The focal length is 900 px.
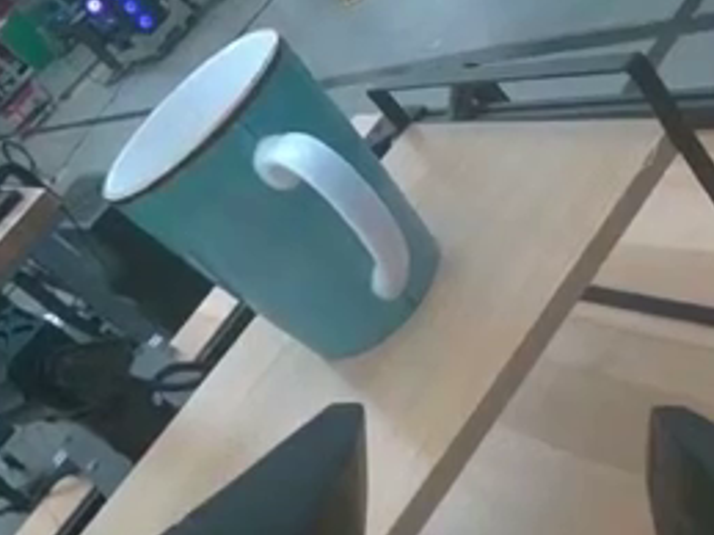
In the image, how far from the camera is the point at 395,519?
1.013 feet

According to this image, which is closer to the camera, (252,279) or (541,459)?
(252,279)

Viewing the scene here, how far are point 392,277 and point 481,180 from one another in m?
0.093

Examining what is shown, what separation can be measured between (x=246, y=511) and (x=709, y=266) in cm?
46.6

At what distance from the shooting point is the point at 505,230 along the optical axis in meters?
0.381

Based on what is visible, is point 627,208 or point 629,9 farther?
point 629,9

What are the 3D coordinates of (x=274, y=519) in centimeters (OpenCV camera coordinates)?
(-0.6, 2.0, 7.2)

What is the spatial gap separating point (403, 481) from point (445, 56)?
2985 mm

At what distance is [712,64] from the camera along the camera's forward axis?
6.909ft

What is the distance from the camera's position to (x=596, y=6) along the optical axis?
265.6 cm

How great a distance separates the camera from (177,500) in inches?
16.70

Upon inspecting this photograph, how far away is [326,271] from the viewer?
1.190 feet

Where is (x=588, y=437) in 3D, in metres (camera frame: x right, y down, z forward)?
(0.127, 0.092, 0.473)

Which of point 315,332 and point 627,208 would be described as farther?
point 315,332

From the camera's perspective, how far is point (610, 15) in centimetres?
256.3

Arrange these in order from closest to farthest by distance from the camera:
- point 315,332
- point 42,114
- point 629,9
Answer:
point 315,332, point 629,9, point 42,114

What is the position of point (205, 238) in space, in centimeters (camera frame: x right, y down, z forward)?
(-5.7, -1.1, 34.9)

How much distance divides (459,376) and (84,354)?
0.433 metres

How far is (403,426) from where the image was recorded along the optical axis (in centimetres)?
34.2

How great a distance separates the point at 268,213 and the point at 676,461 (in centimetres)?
26.2

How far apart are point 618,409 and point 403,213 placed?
17.9 cm

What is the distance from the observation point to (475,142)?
45.3 cm

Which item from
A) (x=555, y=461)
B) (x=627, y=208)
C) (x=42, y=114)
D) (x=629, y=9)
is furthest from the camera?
(x=42, y=114)
